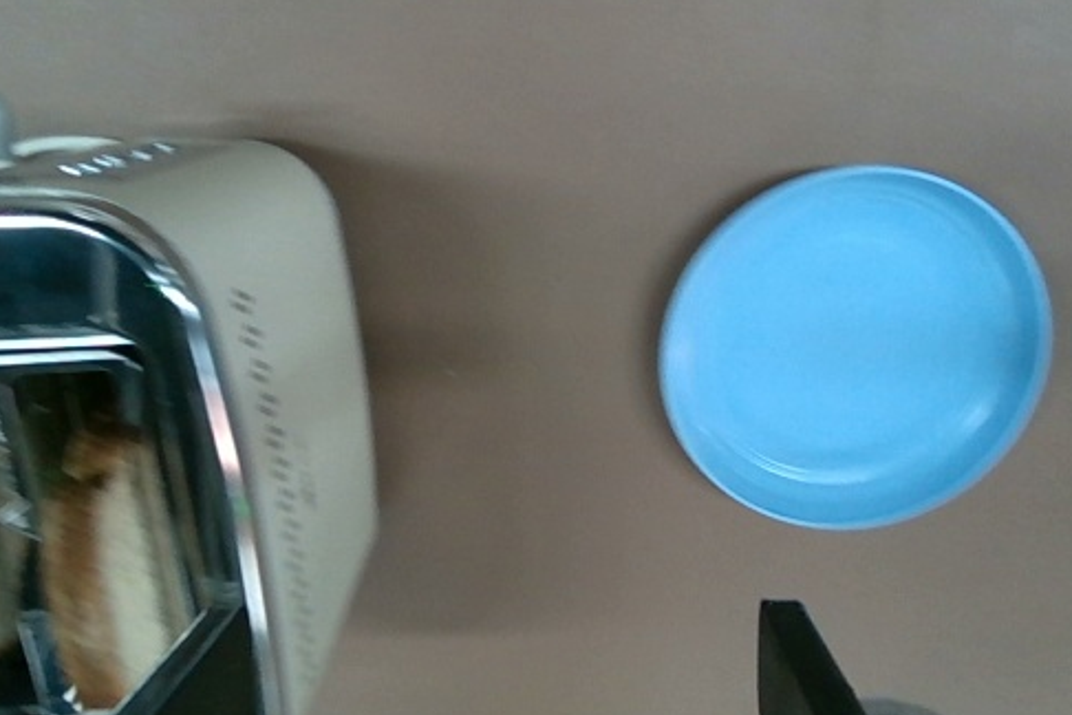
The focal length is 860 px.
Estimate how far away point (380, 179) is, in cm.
43.5
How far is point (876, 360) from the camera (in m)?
0.456
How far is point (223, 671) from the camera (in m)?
0.137
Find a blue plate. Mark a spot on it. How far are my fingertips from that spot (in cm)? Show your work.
Where the fingertips would meet: at (511, 619), depth ≈ 16.4 cm
Blue plate: at (859, 329), depth ≈ 45.2 cm
Ahead = object depth − fingertip depth = 45.2 − 16.4 = 28.8 cm
Right of the fingertips ≈ 16.6 cm
Down from the fingertips ≈ -4.5 cm
Total distance = √(ahead² + right² + down²) = √(28.8² + 16.6² + (-4.5)²) = 33.5 cm
